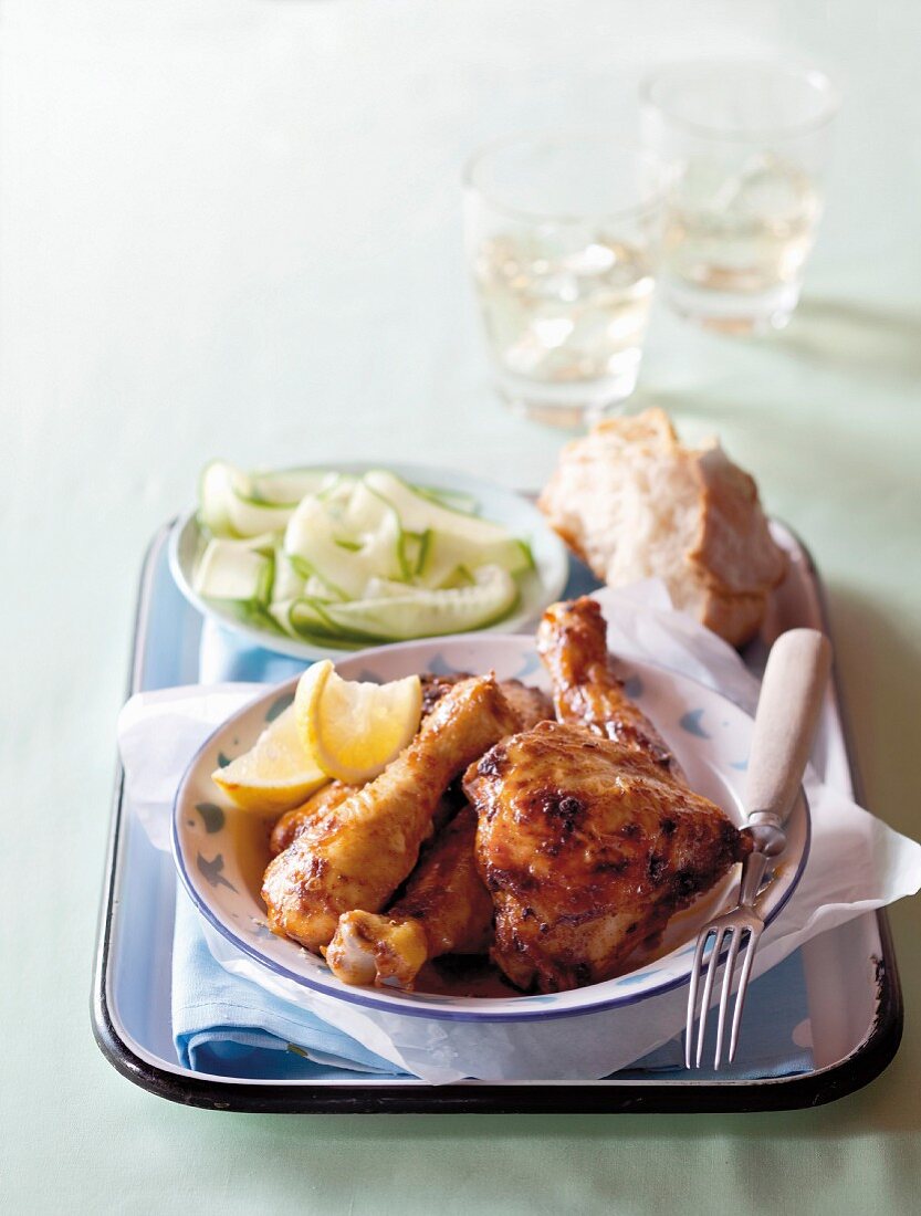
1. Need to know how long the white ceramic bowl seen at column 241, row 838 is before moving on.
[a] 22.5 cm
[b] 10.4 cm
a
